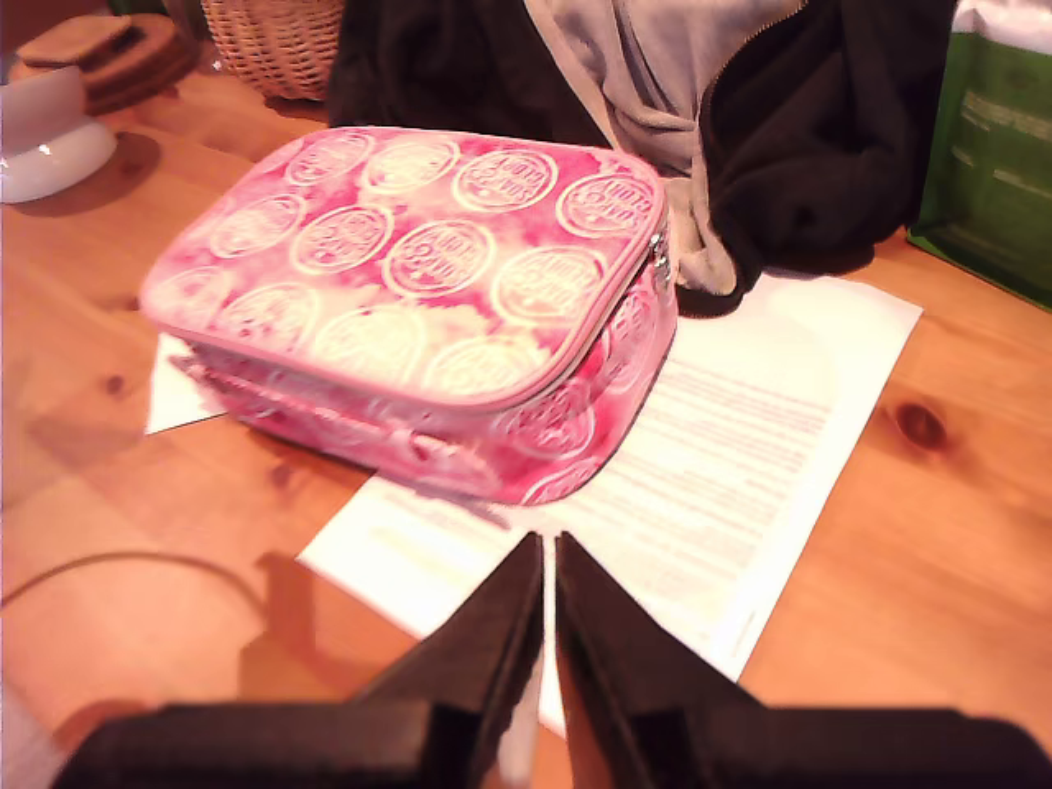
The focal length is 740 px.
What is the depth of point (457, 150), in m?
0.42
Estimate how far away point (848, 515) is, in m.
0.34
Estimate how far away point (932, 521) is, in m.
0.33
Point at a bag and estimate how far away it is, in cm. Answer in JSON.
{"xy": [436, 308], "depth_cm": 33.6}
